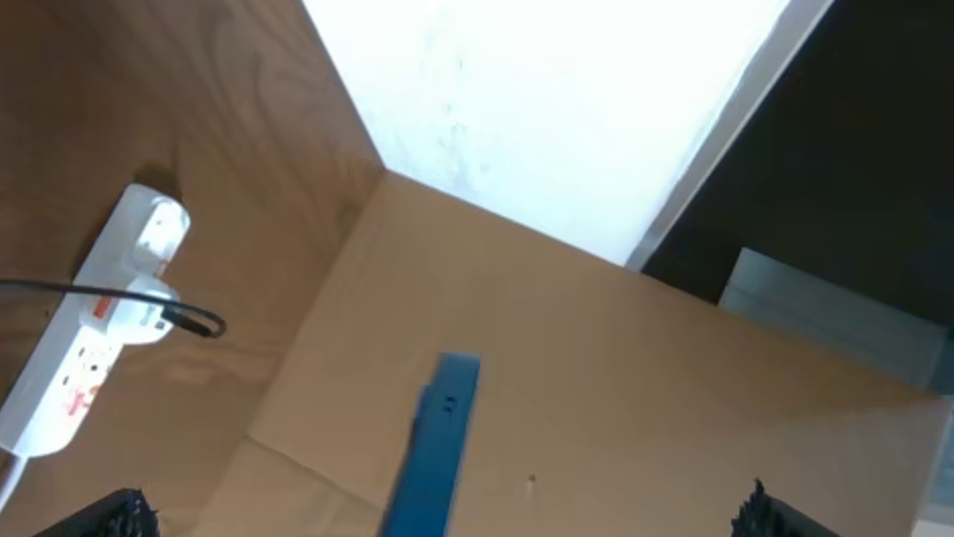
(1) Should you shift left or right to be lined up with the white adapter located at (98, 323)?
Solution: Left
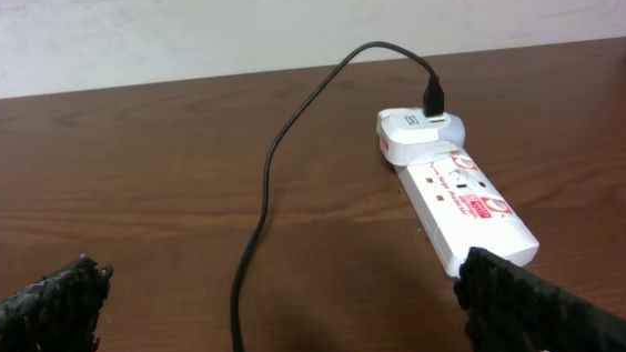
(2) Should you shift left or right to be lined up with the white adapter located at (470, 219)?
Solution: Right
